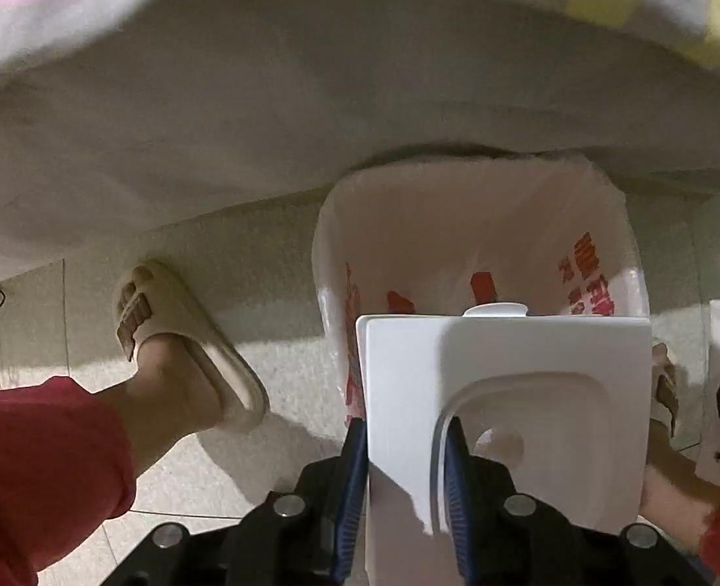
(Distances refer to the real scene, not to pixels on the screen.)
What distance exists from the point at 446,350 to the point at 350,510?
0.048m

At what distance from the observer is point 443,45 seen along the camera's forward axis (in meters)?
0.103

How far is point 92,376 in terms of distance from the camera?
49.9 cm

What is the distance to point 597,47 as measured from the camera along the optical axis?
3.38 inches

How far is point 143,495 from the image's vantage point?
0.482 meters

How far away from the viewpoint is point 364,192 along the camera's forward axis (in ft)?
0.890

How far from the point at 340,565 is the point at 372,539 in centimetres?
4.3

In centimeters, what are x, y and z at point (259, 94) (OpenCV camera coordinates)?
(-3.9, -7.4, 13.4)

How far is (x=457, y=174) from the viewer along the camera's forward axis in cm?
26.7

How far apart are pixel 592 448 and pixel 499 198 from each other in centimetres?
23.5

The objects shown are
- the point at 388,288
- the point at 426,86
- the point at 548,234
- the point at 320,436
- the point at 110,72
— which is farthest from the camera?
the point at 320,436

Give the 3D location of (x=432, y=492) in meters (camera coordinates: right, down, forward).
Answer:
(0.019, 0.055, 0.100)

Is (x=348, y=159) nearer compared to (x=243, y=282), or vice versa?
(x=348, y=159)

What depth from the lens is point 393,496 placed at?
10.0 centimetres

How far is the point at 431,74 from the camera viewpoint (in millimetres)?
128

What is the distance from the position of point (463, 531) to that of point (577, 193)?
0.284m

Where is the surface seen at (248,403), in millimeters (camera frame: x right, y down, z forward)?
(-138, 130, 462)

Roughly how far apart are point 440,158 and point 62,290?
0.592 meters

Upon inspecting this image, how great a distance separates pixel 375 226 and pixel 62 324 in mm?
530

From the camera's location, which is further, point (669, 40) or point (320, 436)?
point (320, 436)

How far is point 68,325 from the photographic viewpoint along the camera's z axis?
0.508 metres

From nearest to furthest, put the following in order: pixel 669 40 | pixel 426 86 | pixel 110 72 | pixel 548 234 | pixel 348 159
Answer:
pixel 669 40 < pixel 110 72 < pixel 426 86 < pixel 348 159 < pixel 548 234
